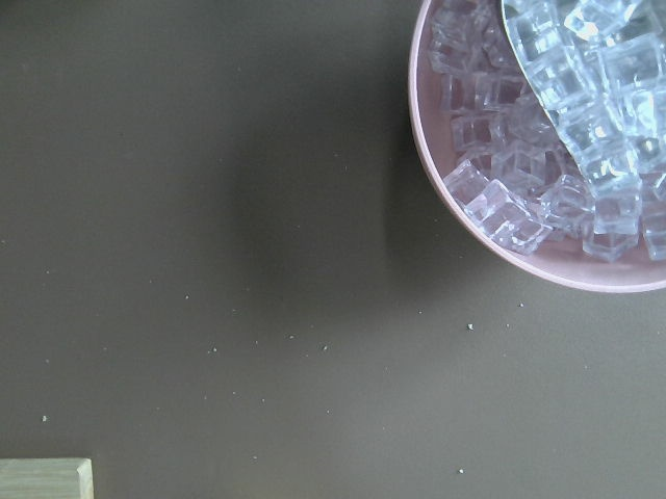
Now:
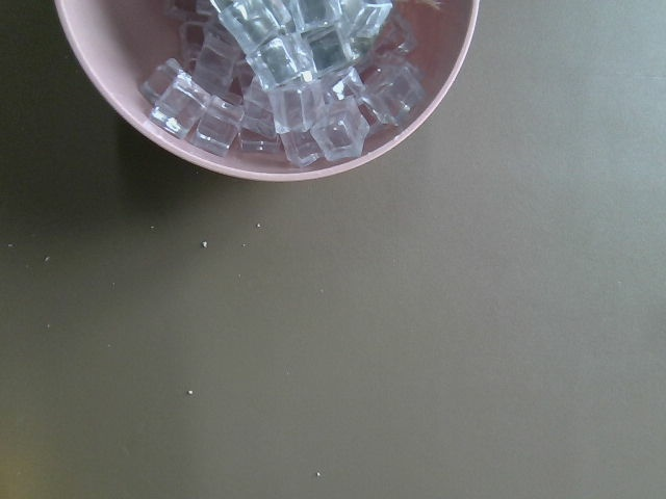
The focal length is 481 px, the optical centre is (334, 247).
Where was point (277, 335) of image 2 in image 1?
[542, 412]
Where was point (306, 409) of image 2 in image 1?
[572, 484]
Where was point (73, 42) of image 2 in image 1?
[434, 173]
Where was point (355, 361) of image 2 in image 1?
[620, 435]
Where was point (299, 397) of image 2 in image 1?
[565, 473]
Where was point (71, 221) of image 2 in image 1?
[345, 311]
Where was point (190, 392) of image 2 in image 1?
[460, 471]
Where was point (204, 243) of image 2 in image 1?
[470, 326]
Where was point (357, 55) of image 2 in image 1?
out of view
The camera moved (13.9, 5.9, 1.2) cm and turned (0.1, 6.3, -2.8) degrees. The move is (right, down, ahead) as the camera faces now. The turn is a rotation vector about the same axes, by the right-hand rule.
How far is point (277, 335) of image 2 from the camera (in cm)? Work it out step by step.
Match in image 1: (542, 412)
Lens distortion: small
With the camera's turn undone = (542, 412) rotated by (-0.1, -6.3, 2.8) degrees = (474, 415)
Shift in x = 474 − 277 = 197 px
Pixels from centre = 474 − 334 = 140 px
Depth = (focal length × move right − pixels from centre × move ahead) ÷ shift = (481 × 13.9 − 140 × 1.2) ÷ 197 = (6685.9 − 168) ÷ 197 = 6517.9 ÷ 197 = 33.1 cm
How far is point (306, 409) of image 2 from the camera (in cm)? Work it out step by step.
Match in image 1: (572, 484)
Lens distortion: small
With the camera's turn undone = (572, 484) rotated by (-0.1, -6.3, 2.8) degrees = (498, 484)
Shift in x = 498 − 306 = 192 px
Pixels from centre = 498 − 334 = 164 px
Depth = (focal length × move right − pixels from centre × move ahead) ÷ shift = (481 × 13.9 − 164 × 1.2) ÷ 192 = (6685.9 − 196.8) ÷ 192 = 6489.1 ÷ 192 = 33.8 cm
